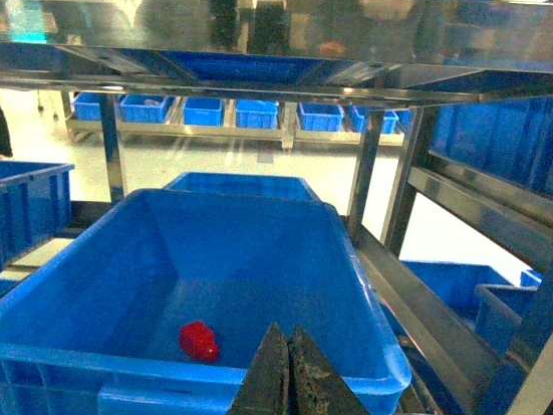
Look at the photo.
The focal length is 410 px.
Under 5 inches from my fingertips to the big blue crate at column 97, row 395? (yes/no)
no
